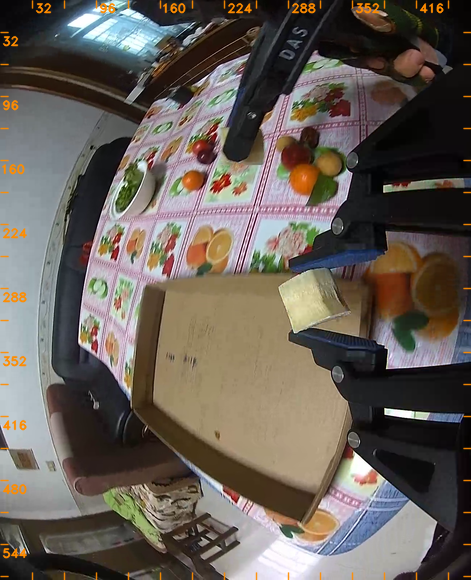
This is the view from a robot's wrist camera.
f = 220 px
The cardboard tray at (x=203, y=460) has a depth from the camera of 21 centimetres.
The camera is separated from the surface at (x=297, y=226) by 21 centimetres.
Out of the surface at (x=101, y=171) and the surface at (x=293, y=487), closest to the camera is the surface at (x=293, y=487).
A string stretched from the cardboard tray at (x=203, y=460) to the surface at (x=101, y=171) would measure 172 centimetres.
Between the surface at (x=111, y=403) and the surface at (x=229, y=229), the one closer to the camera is the surface at (x=229, y=229).
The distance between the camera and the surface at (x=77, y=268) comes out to 118 centimetres.
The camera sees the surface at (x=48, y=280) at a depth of 121 centimetres.
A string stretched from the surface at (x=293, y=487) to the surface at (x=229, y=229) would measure 30 centimetres.
